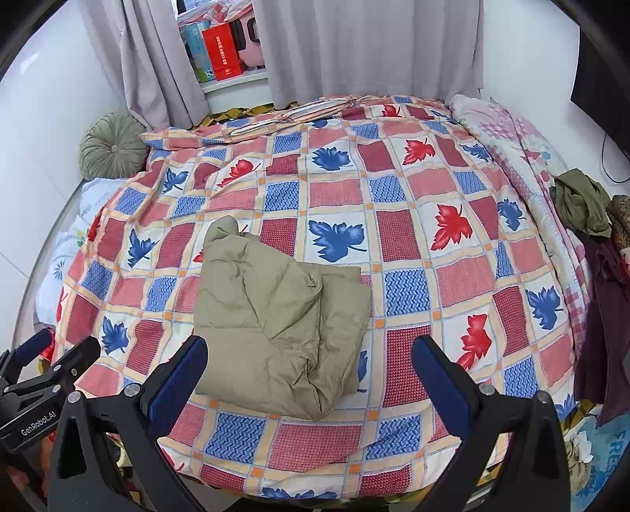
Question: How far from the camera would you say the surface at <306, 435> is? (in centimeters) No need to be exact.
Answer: 36 centimeters

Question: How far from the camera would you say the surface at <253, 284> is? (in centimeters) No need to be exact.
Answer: 41 centimeters

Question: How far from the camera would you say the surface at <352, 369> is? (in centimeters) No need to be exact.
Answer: 37 centimeters

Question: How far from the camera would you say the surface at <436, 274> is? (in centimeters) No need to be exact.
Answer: 49 centimeters

